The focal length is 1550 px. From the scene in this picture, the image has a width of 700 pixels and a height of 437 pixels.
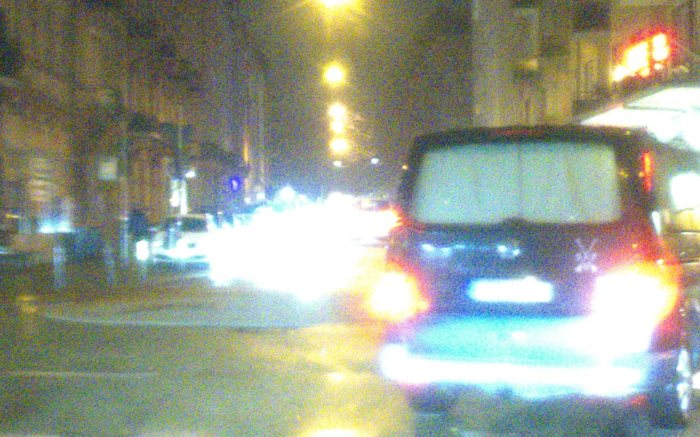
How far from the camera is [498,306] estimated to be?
9.30 meters

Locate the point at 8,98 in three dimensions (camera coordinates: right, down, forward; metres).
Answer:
(-8.01, -2.80, 36.38)

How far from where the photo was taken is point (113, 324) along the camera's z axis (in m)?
18.7

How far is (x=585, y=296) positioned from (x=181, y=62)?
191ft

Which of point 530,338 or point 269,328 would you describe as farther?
point 269,328

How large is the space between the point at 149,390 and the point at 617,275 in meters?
4.28

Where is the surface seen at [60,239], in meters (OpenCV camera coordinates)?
(-7.96, 0.58, 42.65)

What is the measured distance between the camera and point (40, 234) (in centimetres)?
3950

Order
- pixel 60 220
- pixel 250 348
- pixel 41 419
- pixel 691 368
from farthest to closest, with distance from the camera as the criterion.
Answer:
pixel 60 220, pixel 250 348, pixel 41 419, pixel 691 368

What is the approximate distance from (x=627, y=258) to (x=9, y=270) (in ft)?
94.0

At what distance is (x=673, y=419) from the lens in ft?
30.4

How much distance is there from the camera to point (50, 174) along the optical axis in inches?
1603

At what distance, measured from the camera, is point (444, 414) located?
31.1ft

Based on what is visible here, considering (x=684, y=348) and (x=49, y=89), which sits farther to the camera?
(x=49, y=89)

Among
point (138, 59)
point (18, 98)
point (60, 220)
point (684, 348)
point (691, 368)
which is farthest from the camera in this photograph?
point (138, 59)

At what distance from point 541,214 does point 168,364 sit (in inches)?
222

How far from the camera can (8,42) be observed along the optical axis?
1415 inches

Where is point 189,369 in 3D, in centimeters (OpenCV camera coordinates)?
(-142, 133, 1371)

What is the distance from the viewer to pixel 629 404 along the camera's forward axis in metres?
9.14

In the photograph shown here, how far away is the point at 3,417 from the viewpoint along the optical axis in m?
10.9

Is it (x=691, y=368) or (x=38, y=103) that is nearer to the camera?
(x=691, y=368)

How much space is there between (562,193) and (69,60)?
120ft

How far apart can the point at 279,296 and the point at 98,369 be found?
7.85 metres
